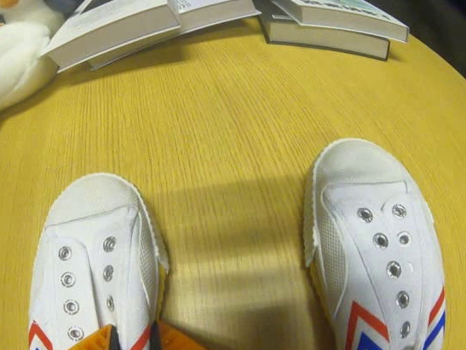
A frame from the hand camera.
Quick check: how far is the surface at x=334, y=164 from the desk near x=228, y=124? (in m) Looks like 0.105 m.
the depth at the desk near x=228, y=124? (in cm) The depth is 24.4 cm.
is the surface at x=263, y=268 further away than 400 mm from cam no
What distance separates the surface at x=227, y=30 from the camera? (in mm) It's 336 mm away.
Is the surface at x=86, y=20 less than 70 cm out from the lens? yes
